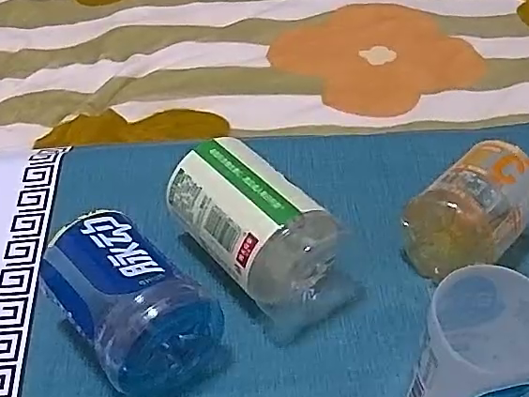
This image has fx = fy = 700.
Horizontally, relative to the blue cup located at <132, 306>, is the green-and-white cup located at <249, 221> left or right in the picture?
Right

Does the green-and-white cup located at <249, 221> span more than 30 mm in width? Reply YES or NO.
YES

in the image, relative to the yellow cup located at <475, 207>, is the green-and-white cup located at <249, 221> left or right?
Left

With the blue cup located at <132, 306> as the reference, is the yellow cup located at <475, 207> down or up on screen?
Up

